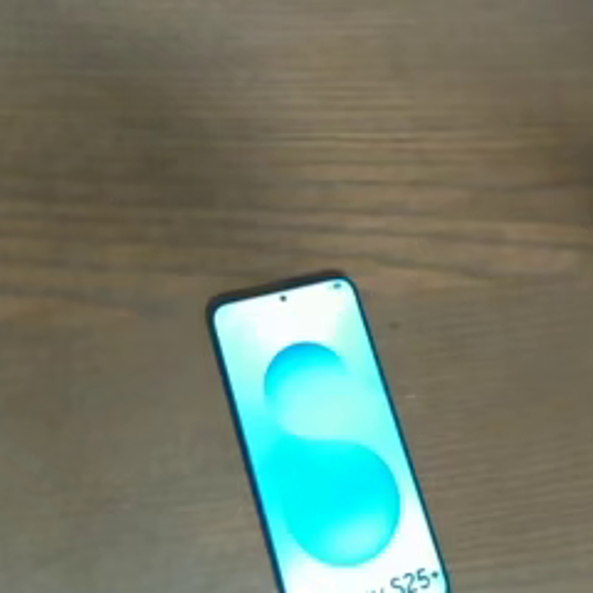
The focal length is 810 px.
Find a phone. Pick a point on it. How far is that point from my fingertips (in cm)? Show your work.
Where the fingertips would meet: at (255, 532), depth: about 9.5 cm
Phone: at (347, 527), depth: about 36.0 cm
Ahead = object depth - fingertip depth = 36.0 - 9.5 = 26.5 cm
Right of the fingertips: about 3.9 cm
Down from the fingertips: about 9.1 cm
Distance = sqrt(ahead^2 + right^2 + down^2) = sqrt(26.5^2 + 3.9^2 + 9.1^2) = 28.3 cm
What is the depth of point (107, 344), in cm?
37.2
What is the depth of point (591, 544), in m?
0.389
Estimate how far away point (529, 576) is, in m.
0.377
